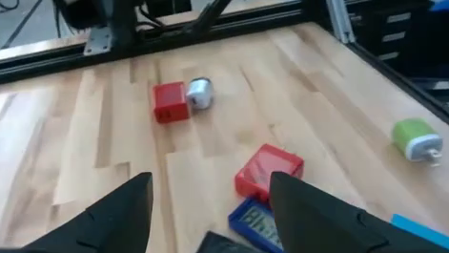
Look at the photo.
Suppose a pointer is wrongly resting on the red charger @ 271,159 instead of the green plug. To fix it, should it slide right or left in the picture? right
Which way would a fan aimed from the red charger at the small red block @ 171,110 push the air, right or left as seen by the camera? left
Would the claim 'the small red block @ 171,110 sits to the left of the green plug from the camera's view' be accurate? yes
